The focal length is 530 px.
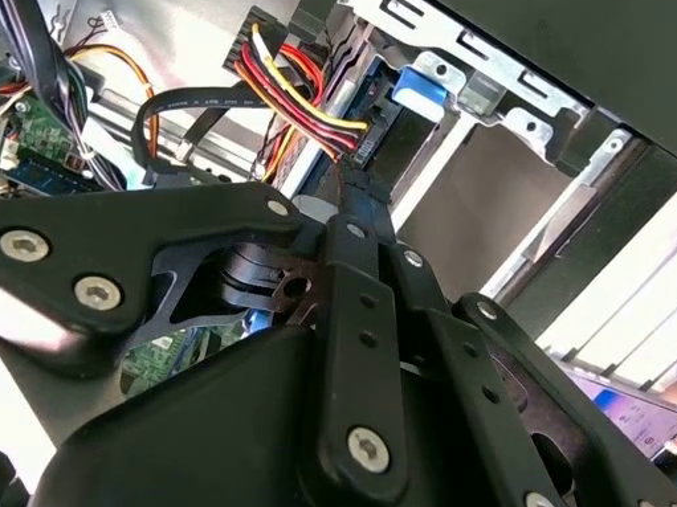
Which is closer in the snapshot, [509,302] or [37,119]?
[509,302]

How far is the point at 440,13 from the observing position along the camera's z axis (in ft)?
0.467

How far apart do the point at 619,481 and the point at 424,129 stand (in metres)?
0.119

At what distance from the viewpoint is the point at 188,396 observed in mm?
68

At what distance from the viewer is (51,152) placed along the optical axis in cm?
31.2

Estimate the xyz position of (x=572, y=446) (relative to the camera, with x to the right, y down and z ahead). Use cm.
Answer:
(4.2, 3.5, 9.8)

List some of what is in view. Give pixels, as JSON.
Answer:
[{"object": "disk wire", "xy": [292, 92]}]

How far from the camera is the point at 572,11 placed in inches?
5.52

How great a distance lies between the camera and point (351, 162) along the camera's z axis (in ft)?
0.548

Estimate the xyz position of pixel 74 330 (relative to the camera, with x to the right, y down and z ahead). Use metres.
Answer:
(-0.033, 0.010, 0.064)

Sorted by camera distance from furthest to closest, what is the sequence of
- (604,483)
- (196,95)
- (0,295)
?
(196,95)
(604,483)
(0,295)

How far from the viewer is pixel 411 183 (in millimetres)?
184

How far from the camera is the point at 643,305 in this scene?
1.337 feet

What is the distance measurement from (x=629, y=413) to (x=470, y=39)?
1.367 ft

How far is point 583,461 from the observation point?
0.313 feet

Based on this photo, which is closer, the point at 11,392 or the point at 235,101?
the point at 11,392

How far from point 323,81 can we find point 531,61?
10.0 centimetres
